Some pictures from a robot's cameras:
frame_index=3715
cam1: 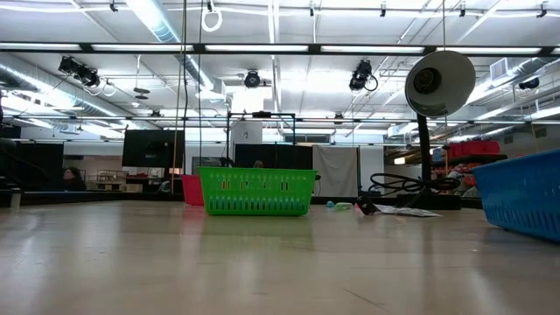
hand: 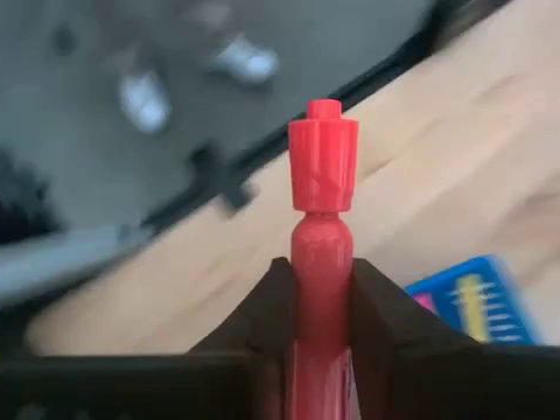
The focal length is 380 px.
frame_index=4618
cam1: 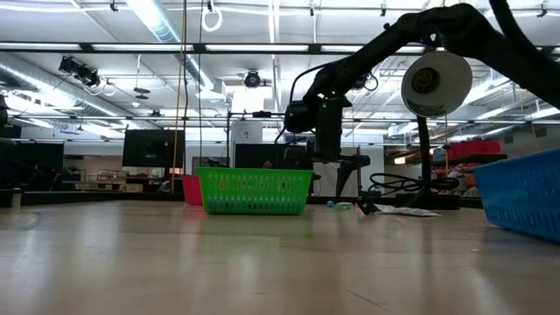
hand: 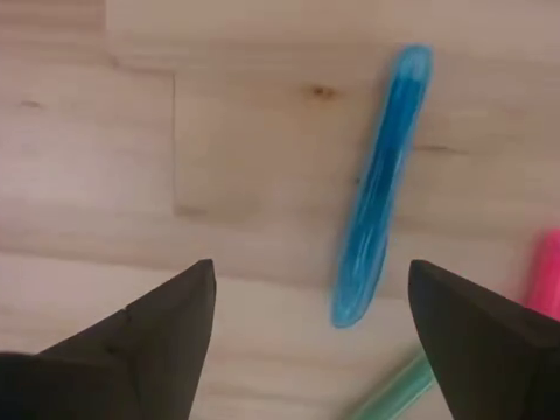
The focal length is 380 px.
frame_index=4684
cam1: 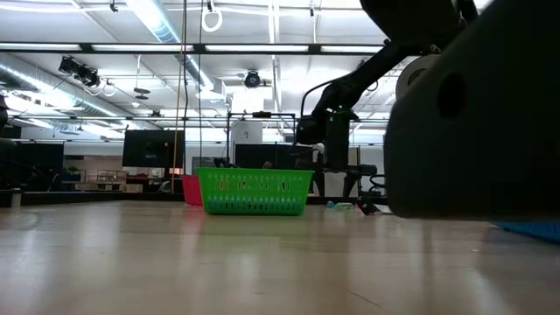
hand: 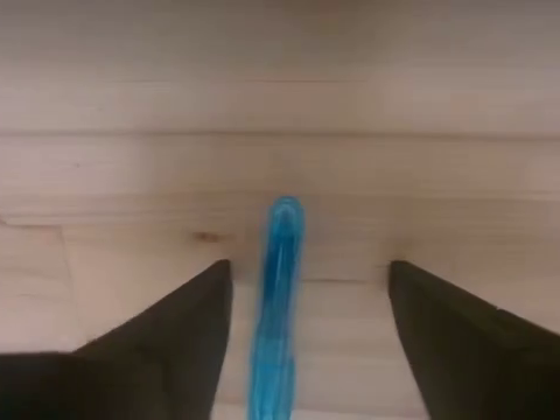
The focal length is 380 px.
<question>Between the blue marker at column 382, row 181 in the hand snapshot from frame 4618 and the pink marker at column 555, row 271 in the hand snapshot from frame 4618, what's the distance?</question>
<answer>6.4 centimetres</answer>
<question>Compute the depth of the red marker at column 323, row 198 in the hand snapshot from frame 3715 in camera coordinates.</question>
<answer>9.3 centimetres</answer>
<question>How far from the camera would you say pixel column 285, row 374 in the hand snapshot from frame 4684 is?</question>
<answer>11.6 centimetres</answer>
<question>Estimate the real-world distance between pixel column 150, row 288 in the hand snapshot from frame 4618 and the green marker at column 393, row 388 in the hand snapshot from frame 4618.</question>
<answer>9.9 centimetres</answer>
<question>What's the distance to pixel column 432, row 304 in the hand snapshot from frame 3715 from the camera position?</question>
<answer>23.3 centimetres</answer>
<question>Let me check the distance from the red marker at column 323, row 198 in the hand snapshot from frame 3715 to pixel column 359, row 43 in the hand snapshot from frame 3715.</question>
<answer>29.0 centimetres</answer>
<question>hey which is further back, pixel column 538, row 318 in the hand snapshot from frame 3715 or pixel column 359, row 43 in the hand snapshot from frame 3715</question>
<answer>Pixel column 359, row 43 in the hand snapshot from frame 3715</answer>
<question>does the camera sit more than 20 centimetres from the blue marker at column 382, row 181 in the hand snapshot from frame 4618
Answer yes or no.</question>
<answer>No</answer>
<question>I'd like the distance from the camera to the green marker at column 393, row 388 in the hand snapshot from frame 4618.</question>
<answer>14.2 centimetres</answer>
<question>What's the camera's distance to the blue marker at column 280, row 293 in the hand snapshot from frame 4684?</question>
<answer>10.6 centimetres</answer>
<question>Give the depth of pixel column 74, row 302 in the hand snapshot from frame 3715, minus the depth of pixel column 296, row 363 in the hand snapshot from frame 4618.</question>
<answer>12.1 centimetres</answer>
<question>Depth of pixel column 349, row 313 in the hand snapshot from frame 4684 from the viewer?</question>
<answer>10.8 centimetres</answer>
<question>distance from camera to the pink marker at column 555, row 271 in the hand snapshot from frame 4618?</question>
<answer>12.0 centimetres</answer>
